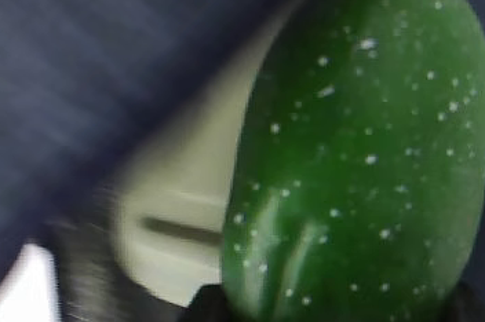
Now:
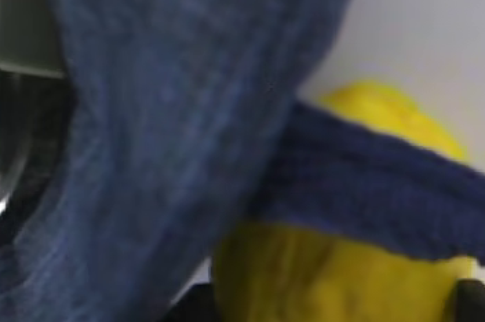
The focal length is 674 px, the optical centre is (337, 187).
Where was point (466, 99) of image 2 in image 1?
out of view
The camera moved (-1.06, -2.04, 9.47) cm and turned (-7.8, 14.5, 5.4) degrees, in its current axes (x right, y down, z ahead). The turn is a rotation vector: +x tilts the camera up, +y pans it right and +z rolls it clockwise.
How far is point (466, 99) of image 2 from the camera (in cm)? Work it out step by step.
Match in image 1: out of view, so can't triangulate
Estimated depth ≈ 14.8 cm
